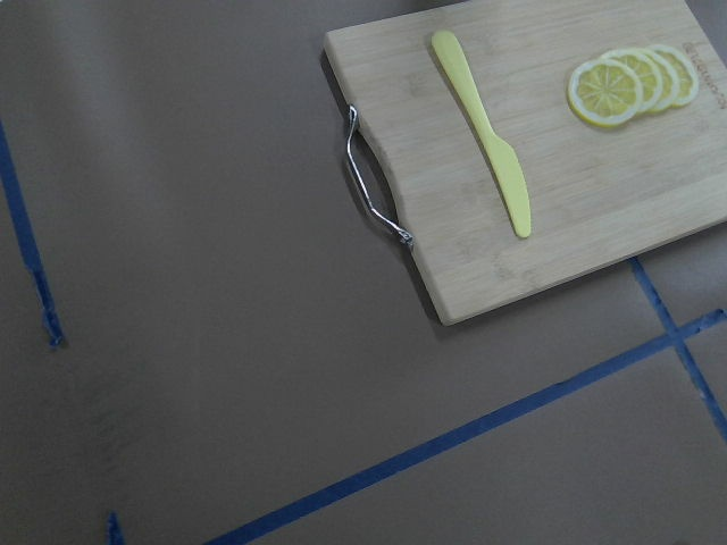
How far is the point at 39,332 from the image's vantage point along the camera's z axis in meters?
0.327

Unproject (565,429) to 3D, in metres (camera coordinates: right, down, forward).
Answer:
(0.137, 0.105, 0.361)

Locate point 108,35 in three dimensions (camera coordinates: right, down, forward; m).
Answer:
(-0.189, -0.178, 0.390)

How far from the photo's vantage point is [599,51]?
0.435 m

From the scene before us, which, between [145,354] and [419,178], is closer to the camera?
[145,354]

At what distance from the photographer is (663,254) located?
410 millimetres

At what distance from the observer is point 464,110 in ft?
1.312

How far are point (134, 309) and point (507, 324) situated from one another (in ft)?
0.826

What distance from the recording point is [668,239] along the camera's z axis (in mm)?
397

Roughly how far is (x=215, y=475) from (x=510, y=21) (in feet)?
1.326

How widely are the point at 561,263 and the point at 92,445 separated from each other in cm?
32.8

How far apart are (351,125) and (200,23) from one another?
0.143 meters

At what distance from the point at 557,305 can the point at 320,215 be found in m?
0.184

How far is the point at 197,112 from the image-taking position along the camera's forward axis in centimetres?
38.3

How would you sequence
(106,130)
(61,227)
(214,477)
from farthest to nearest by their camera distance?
(106,130) → (61,227) → (214,477)

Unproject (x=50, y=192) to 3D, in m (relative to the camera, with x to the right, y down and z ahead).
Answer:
(-0.209, -0.056, 0.352)

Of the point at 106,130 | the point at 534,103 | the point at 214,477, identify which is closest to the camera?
the point at 214,477

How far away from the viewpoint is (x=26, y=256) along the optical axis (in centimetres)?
33.8

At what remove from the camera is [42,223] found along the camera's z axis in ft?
1.133

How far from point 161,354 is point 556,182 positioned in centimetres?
30.3

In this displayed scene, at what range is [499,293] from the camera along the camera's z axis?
0.365 m

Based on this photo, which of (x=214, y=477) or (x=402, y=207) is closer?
(x=214, y=477)
